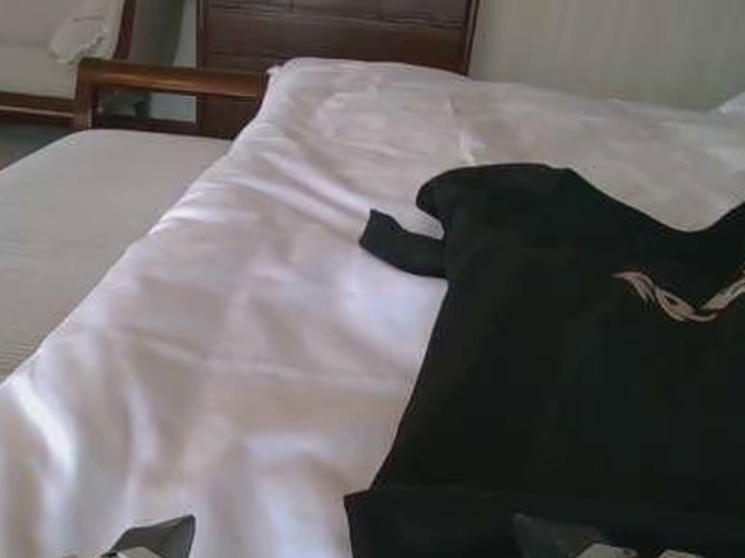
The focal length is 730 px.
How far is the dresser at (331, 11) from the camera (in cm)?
296.0
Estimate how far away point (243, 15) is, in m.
2.97
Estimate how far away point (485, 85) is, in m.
1.47
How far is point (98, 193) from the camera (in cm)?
122.7
